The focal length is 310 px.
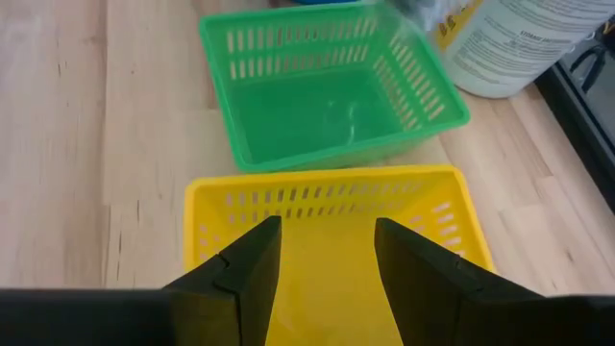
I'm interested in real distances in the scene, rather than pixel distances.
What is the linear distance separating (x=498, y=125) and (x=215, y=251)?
262 millimetres

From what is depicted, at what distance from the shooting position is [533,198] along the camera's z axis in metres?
0.251

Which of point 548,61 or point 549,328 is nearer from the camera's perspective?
point 549,328

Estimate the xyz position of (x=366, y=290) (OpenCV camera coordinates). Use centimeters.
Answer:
(4.0, 7.4, 19.8)

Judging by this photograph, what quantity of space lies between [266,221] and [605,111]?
377 millimetres

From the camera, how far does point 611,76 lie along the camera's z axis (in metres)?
0.314

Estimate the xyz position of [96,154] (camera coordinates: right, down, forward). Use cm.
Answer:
(-13.9, -1.3, 20.5)

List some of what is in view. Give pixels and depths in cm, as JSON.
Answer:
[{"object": "yellow bin", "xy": [327, 208], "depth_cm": 19.6}]

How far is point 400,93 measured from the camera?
0.247 m

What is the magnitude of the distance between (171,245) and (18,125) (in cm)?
13.3

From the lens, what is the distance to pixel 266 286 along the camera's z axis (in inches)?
3.19

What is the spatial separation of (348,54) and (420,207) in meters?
0.140

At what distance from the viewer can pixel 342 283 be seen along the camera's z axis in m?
0.198

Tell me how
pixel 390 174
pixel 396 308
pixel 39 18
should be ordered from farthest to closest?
pixel 39 18 > pixel 390 174 > pixel 396 308

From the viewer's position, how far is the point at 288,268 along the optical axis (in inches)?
7.69

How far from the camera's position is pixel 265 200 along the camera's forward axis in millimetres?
172

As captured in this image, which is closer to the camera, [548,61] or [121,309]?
[121,309]

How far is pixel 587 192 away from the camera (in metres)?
0.263
